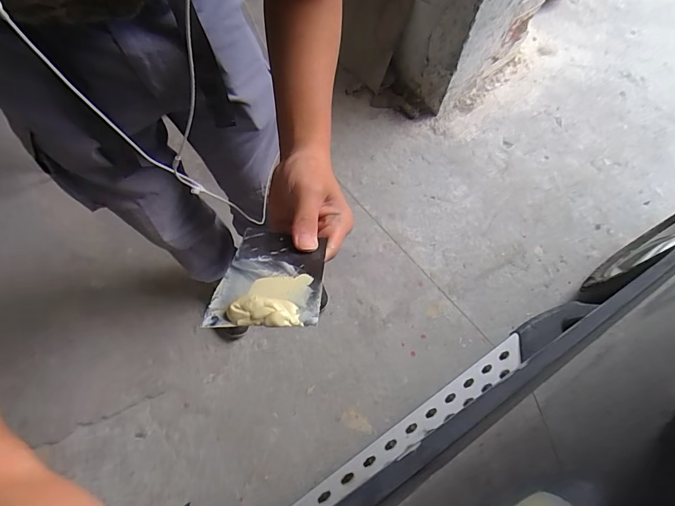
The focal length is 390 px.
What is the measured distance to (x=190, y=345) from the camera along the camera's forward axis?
1.093 m

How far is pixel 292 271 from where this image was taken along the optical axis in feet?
0.961

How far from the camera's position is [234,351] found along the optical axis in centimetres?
109.1

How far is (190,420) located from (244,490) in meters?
0.224

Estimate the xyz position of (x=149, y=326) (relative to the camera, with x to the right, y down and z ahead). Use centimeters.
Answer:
(-54.3, 21.3, 111.1)

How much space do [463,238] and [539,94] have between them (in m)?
0.724

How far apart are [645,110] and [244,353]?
1.689 m

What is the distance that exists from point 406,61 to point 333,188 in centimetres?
123.7

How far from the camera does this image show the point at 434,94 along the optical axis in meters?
1.373

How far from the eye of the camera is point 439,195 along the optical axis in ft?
4.328

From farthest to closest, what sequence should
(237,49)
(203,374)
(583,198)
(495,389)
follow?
1. (583,198)
2. (203,374)
3. (237,49)
4. (495,389)

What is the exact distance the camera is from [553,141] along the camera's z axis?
140.3 cm

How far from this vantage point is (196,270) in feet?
3.313

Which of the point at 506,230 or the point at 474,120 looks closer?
the point at 506,230

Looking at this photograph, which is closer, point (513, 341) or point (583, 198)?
point (513, 341)

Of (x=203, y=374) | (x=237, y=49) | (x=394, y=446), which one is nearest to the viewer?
(x=237, y=49)

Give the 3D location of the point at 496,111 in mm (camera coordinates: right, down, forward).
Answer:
(607, -540, 1468)

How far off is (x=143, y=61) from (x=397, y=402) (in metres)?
0.950

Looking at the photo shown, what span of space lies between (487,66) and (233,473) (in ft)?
5.168

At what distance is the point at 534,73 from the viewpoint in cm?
152.6

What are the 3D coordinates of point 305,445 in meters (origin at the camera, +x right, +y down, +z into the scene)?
(-0.083, 0.502, 1.004)

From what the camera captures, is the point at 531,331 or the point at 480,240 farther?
the point at 480,240

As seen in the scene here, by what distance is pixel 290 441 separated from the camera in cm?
100.6
